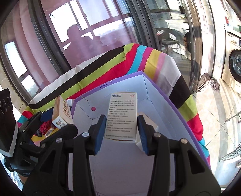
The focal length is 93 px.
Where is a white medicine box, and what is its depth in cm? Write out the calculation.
Pixel: (122, 116)
Endpoints: (107, 114), (137, 117)
Span in pixels = sqrt((137 - 107)^2 + (117 - 114)^2) = 30 px
Physical span ≈ 3.9 cm
Depth = focal length * physical span / span in pixels = 93 * 3.9 / 30 = 12.1 cm
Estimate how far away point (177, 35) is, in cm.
146.5
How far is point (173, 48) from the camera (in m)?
1.761
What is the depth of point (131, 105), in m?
0.120
